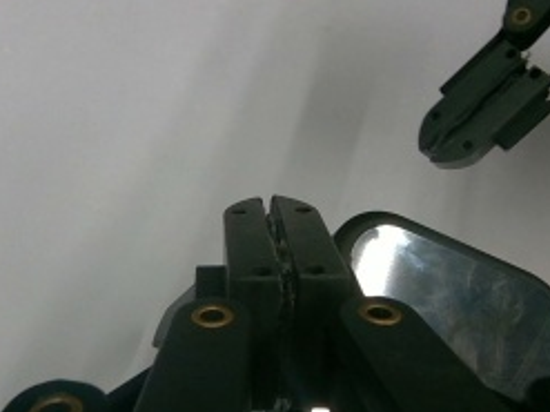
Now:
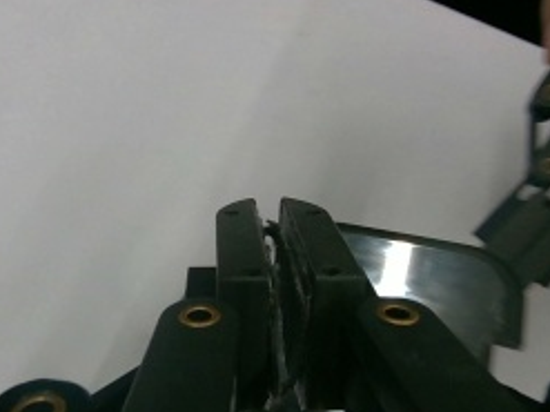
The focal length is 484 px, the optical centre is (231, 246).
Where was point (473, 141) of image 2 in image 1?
hidden
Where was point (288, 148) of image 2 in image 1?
[300, 94]
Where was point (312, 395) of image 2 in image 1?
on the gripper
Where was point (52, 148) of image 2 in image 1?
[11, 92]
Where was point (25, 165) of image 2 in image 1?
out of view
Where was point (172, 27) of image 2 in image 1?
out of view
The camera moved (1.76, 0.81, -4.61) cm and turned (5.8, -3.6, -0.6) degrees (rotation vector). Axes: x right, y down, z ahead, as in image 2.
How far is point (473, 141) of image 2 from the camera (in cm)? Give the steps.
In image 1: hidden, so can't triangulate
Estimated depth ≈ 33.9 cm
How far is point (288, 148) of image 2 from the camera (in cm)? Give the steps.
In image 1: (300, 94)
Lens distortion: small
Without the rotation = (300, 94) rotated by (-5.8, 3.6, 0.6) degrees = (330, 146)
Shift in x = 330 − 288 = 42 px
Pixels from centre = 330 − 231 = 99 px
Depth = (focal length × move right − pixels from centre × move ahead) / shift = (484 × 1.76 − 99 × (-4.61)) / 42 = (851.84 − (-456.39)) / 42 = 1308.23 / 42 = 31.1 cm
